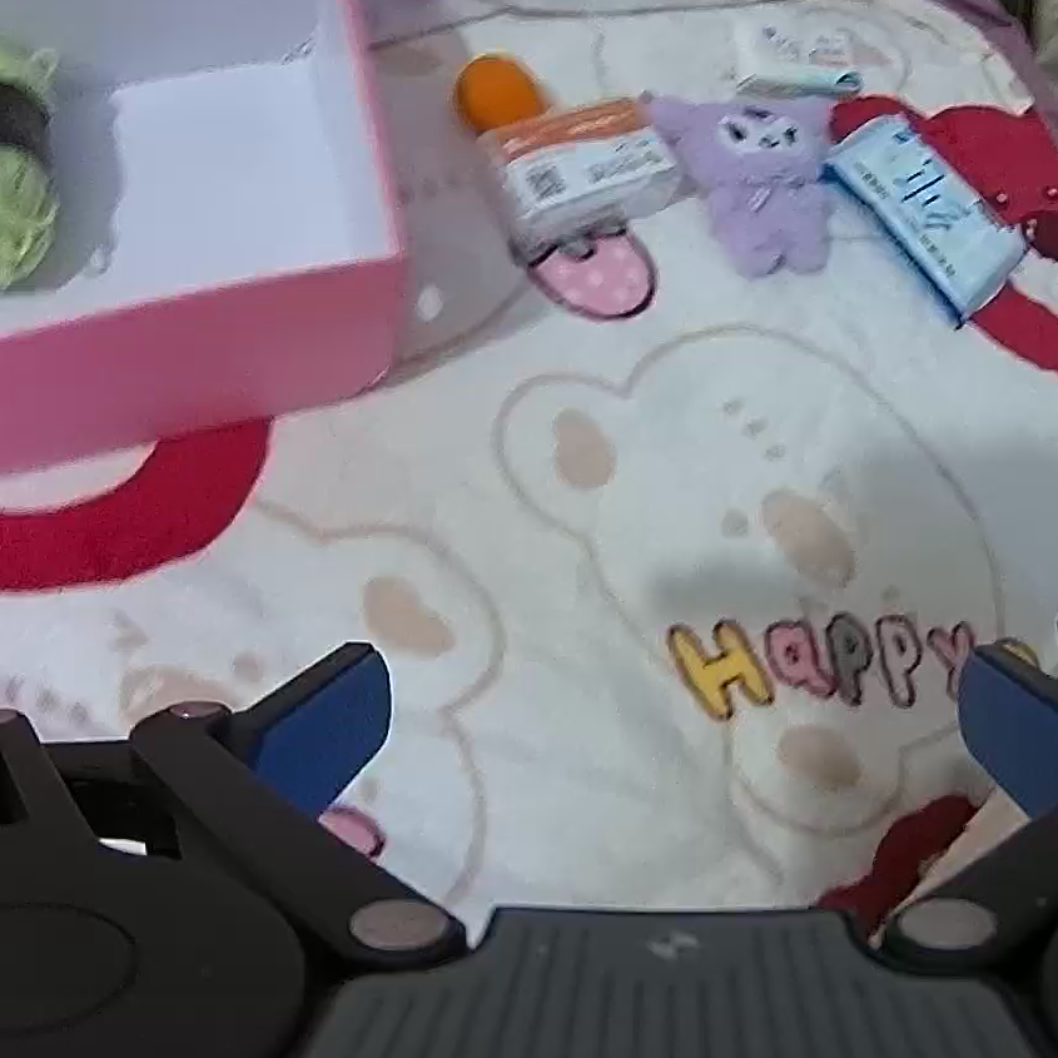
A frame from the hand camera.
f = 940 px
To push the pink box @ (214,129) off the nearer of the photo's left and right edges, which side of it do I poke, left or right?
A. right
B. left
A.
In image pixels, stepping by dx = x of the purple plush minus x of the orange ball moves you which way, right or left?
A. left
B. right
B.
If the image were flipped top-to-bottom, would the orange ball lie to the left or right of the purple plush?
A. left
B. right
A.
